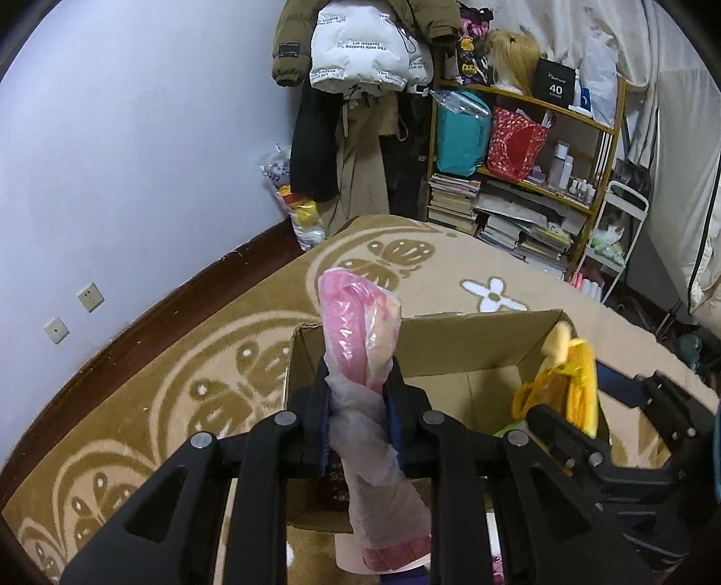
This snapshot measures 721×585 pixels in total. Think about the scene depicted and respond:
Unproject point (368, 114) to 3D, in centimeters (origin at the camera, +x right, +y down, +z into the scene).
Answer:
(4.3, -66.3, 87.5)

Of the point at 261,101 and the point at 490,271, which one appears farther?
the point at 261,101

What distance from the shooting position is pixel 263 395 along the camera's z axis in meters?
0.292

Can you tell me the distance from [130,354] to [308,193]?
3.313 feet

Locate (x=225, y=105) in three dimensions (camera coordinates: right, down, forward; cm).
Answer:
(-49.5, -71.0, 78.1)

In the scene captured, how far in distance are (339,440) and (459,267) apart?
16.12 inches

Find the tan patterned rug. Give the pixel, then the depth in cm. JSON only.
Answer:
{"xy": [189, 360], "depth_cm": 32.0}

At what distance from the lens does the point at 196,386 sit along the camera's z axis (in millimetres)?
292

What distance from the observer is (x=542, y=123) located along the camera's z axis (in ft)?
2.168

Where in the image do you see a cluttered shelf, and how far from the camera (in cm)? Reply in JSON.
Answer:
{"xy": [532, 180], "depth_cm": 84.6}

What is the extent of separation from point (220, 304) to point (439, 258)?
1.020 m

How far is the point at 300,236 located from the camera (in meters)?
1.236

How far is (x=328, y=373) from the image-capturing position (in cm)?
10.3

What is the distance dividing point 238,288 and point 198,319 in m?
0.242

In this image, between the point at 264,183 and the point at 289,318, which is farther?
the point at 264,183

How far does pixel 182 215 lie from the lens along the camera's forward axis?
2.881 ft

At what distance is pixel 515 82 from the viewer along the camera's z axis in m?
0.642

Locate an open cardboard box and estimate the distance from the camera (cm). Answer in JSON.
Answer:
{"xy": [473, 333], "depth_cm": 22.9}

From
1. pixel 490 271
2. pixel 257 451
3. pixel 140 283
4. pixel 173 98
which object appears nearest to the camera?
pixel 257 451

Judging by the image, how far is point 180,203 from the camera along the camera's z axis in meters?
0.846
